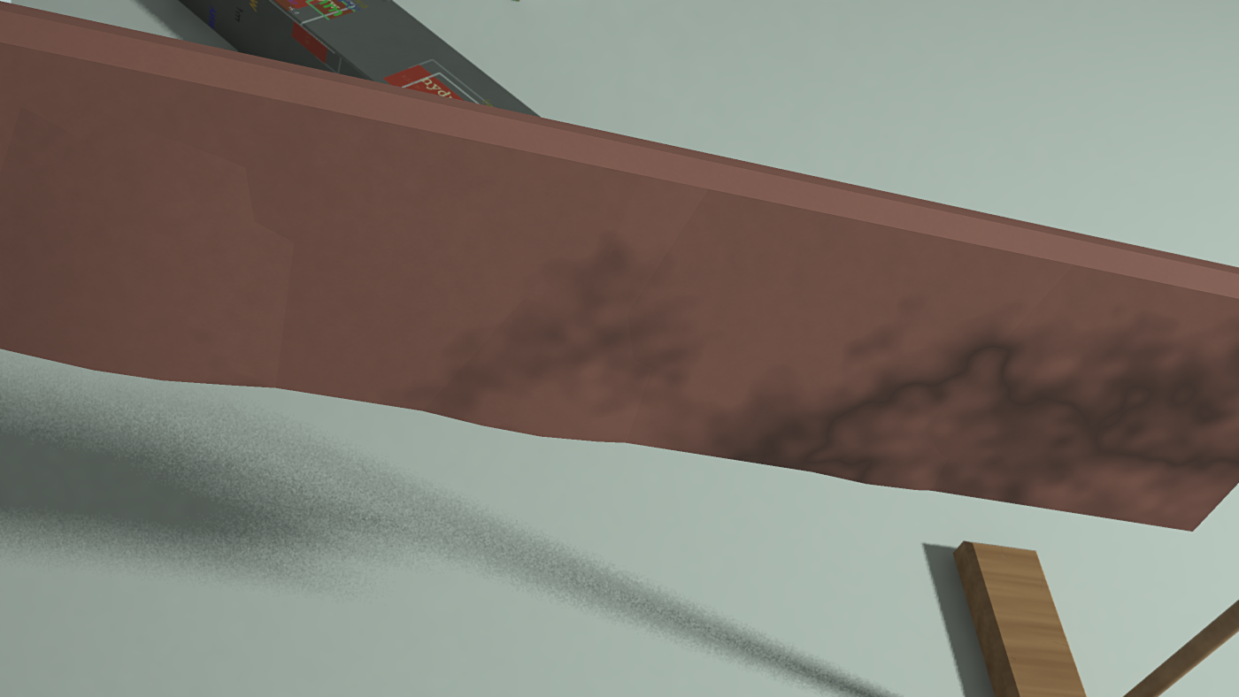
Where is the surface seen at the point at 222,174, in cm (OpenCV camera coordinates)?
(-6.4, -2.8, 20.6)

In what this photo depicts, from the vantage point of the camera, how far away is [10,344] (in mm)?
229

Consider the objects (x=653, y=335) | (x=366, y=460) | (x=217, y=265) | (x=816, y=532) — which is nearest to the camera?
(x=217, y=265)

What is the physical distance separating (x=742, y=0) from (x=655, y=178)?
51.4cm

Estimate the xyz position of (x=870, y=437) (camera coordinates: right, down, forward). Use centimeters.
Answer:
(5.2, 1.9, 26.5)

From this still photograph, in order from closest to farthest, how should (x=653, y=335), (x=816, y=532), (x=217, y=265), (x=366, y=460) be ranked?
(x=217, y=265)
(x=653, y=335)
(x=366, y=460)
(x=816, y=532)

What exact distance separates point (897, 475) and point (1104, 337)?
0.052 metres

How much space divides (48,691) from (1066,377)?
26.2 cm

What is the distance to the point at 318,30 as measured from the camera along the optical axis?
0.499 meters

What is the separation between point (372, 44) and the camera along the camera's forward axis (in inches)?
19.83

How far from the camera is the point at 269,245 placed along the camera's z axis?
21.8 centimetres

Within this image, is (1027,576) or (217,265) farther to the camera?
(1027,576)

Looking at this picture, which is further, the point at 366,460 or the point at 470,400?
the point at 366,460

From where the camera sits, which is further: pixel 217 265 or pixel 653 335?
pixel 653 335

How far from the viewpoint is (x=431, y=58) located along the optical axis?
1.671ft

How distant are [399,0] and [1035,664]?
399mm

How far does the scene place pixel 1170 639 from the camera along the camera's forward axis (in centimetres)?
46.7

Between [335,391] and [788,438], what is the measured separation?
0.302 ft

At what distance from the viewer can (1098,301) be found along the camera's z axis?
0.797ft

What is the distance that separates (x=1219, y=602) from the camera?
1.602 ft

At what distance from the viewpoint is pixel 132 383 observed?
0.403 metres

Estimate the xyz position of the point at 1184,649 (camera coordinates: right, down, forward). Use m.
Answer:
(0.159, 0.085, 0.359)

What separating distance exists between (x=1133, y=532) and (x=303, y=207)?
39.6cm
